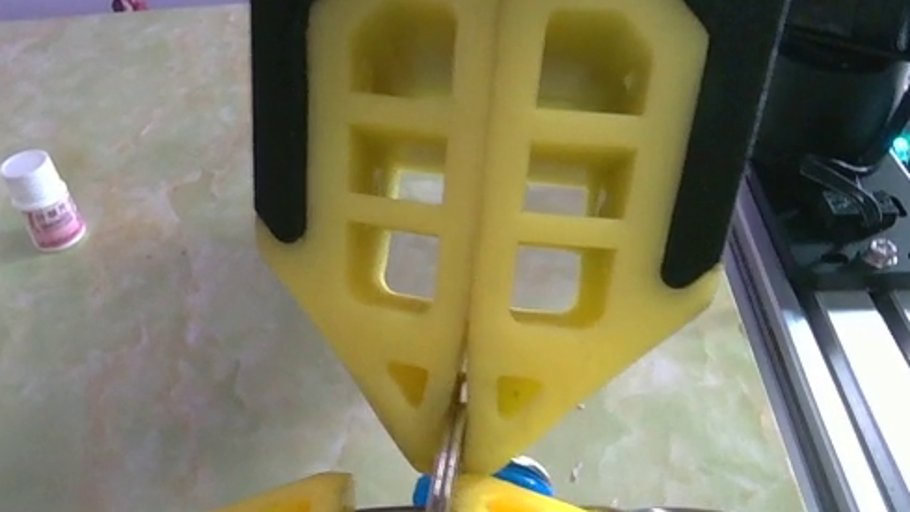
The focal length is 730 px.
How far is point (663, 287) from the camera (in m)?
0.08
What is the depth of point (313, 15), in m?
0.07
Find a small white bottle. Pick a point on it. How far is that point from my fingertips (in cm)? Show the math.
Where the fingertips would meet: at (397, 462), depth: about 9.5 cm
Small white bottle: at (40, 192), depth: about 38.1 cm
Ahead = object depth - fingertip depth = 38.1 - 9.5 = 28.6 cm
Right of the fingertips: about -18.4 cm
Down from the fingertips: about -5.1 cm
Straight-line distance = sqrt(ahead^2 + right^2 + down^2) = sqrt(28.6^2 + (-18.4)^2 + (-5.1)^2) = 34.4 cm
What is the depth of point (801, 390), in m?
0.28
